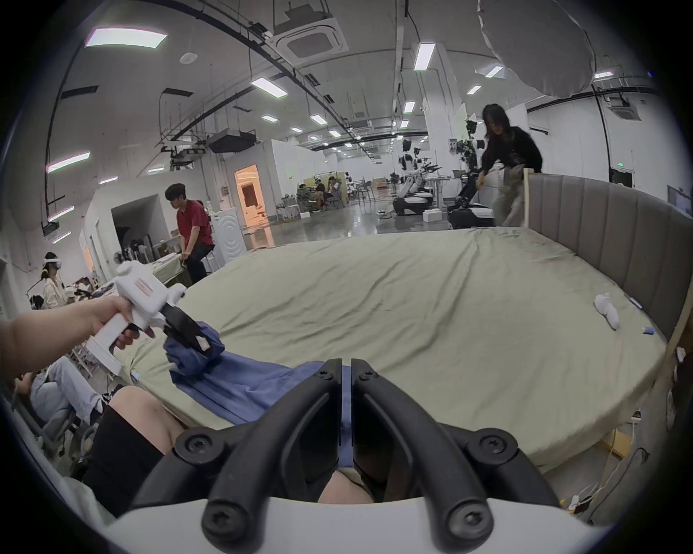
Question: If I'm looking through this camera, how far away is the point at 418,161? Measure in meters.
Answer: approx. 3.90 metres

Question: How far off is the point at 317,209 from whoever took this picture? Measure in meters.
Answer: approx. 6.78 metres

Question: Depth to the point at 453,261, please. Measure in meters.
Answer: approx. 0.69 metres

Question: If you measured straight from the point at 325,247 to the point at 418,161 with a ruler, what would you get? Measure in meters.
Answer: approx. 4.05 metres

